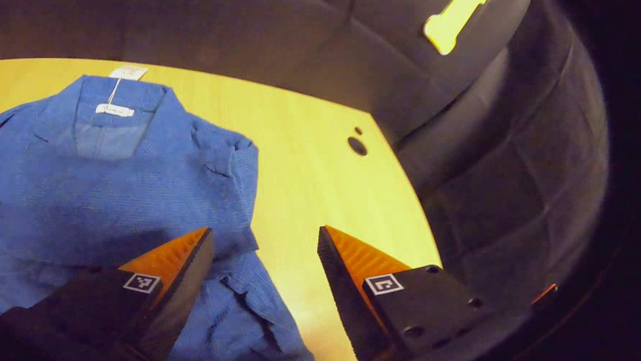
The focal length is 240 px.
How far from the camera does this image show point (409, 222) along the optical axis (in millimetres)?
493

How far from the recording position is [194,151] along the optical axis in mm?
272

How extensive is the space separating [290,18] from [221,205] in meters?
0.342

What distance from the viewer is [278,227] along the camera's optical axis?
0.300 metres

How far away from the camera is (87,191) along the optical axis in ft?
0.490

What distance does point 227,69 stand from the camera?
0.351m

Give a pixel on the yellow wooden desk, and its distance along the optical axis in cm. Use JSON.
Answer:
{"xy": [322, 192], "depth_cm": 38.2}

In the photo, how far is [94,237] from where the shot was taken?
136 millimetres

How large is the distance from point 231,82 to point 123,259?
37.4cm

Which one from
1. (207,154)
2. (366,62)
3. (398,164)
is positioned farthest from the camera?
(398,164)

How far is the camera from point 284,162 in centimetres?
36.5

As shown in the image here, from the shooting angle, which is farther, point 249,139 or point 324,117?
point 324,117

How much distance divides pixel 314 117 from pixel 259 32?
0.744 ft

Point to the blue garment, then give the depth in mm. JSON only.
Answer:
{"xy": [90, 192], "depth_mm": 152}

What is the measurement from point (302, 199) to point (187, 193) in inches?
6.70

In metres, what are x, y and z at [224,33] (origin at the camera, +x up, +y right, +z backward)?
(0.263, -0.138, -0.273)

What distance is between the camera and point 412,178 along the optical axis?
3.008 ft

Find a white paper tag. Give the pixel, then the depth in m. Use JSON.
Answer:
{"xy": [128, 73], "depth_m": 0.241}

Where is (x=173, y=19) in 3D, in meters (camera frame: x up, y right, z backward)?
(0.267, -0.199, -0.208)

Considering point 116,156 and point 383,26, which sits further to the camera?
point 383,26
